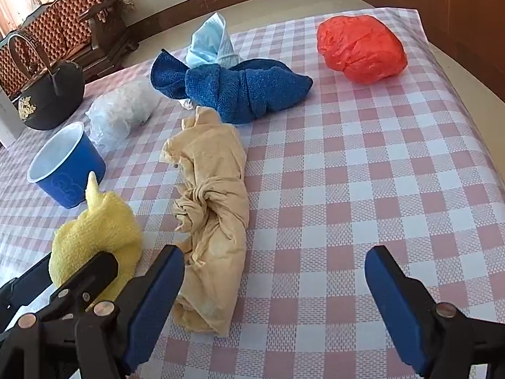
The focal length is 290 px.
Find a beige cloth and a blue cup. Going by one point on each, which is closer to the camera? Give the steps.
Beige cloth: at (213, 205), depth ~ 16.3 cm
Blue cup: at (68, 172), depth ~ 22.0 cm
Comparison: 16.3 < 22.0
Closer to the camera: beige cloth
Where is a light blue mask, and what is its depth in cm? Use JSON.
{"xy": [211, 41], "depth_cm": 25.8}
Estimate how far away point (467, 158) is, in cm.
16.5
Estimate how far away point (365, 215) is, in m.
0.16
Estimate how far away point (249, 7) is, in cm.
208.1
